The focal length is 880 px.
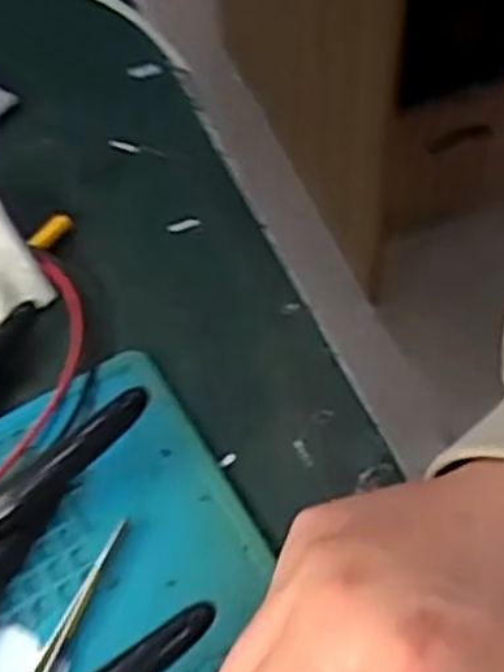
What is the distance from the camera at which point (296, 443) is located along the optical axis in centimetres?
29.4

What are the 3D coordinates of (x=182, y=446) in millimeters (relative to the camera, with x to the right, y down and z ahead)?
(-23, 37, 295)

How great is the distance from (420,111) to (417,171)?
155mm

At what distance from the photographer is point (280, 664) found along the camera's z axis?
0.705 ft

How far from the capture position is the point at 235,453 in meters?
0.297

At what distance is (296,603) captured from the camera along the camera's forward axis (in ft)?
0.728

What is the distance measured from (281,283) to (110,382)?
7.2cm

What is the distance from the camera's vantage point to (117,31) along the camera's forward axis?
1.228 ft

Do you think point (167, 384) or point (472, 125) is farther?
point (472, 125)

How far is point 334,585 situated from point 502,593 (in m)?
0.041

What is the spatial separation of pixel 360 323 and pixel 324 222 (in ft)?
0.687

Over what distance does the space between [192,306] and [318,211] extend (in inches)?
41.69

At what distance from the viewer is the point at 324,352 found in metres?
0.315

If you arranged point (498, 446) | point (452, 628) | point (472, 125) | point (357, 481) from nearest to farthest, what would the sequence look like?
point (452, 628) < point (498, 446) < point (357, 481) < point (472, 125)

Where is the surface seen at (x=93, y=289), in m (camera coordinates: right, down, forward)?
(-0.059, -0.017, 0.331)

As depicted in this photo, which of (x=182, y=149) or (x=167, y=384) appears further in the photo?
(x=182, y=149)

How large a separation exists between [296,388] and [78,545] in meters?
0.089

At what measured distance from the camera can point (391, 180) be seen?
51.10 inches

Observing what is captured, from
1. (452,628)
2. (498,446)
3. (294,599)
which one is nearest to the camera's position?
(452,628)

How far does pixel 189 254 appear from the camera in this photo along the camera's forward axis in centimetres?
34.0

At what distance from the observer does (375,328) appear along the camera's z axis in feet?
4.107

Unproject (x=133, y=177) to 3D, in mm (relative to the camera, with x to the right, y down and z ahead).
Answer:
(-48, -65, 361)

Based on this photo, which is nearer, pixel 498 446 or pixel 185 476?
pixel 498 446
